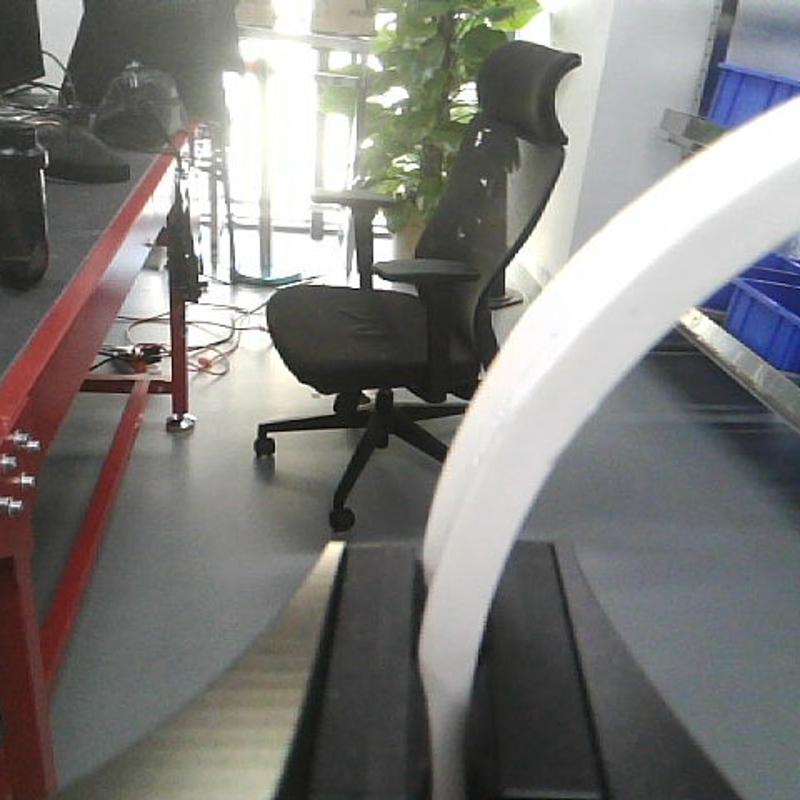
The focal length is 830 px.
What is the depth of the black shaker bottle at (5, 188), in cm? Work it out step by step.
True span ≈ 19.0 cm
Endpoints: (5, 120), (5, 284)
Span in the image = 284 - 120 = 164 px
Distance from the camera = focal length × true span / span in the image = 830 × 19.0 / 164 = 96.2 cm
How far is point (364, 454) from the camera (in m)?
2.018
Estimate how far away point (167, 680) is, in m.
1.509
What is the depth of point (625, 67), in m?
2.828
